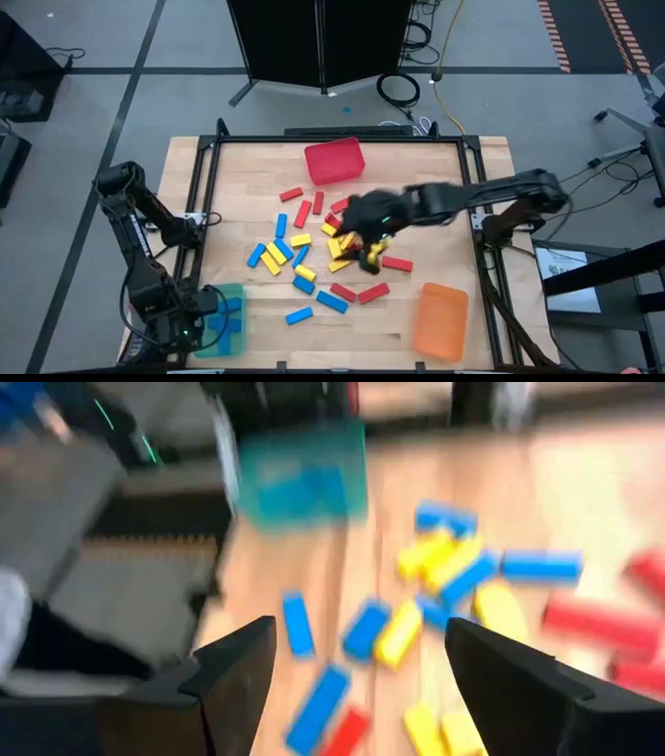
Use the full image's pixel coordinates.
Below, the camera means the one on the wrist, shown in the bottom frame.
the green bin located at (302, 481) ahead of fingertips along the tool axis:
43 cm
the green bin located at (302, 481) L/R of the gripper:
left
